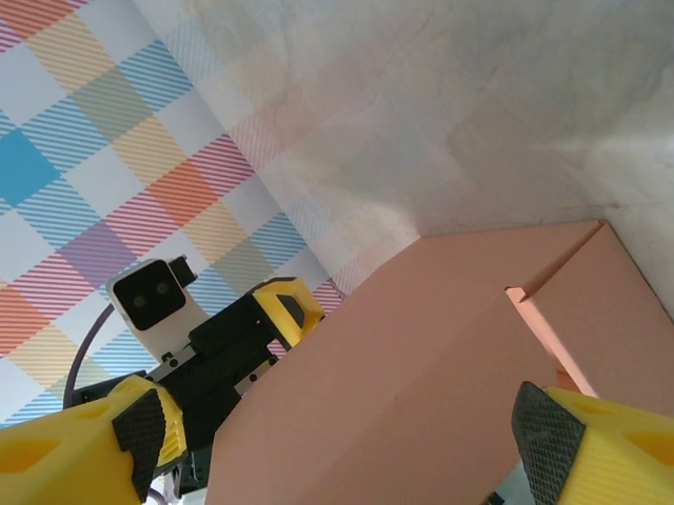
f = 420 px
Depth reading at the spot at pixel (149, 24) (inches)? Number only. 25.5
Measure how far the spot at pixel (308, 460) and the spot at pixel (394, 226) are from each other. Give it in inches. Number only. 8.0
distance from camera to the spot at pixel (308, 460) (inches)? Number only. 5.4
